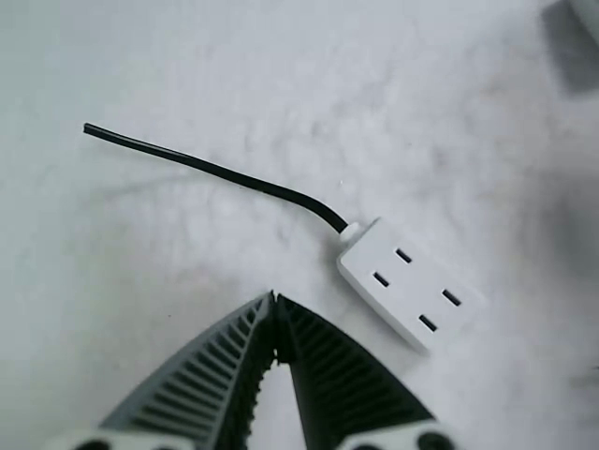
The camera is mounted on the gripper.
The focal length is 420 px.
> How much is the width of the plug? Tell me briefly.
2.7 centimeters
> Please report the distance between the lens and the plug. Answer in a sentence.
I'd say 15.0 centimeters.
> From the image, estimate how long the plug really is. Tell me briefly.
4.7 centimeters, roughly.
